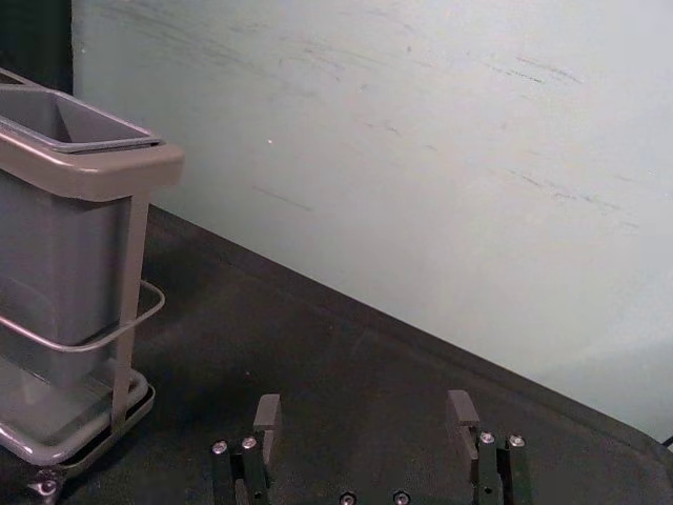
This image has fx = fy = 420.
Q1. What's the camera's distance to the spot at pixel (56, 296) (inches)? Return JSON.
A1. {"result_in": 7}

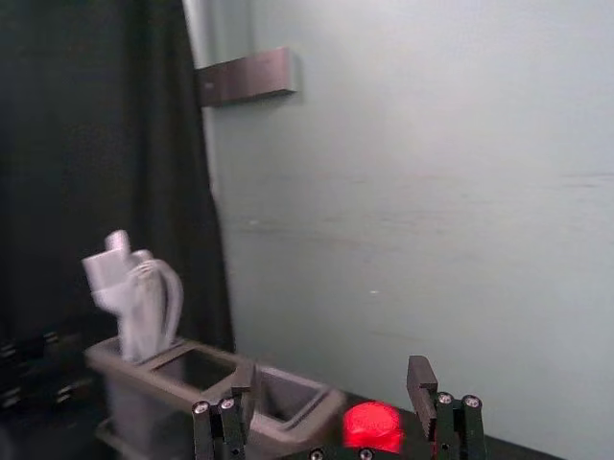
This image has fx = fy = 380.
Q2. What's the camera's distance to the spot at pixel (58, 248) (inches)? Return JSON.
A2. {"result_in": 31}

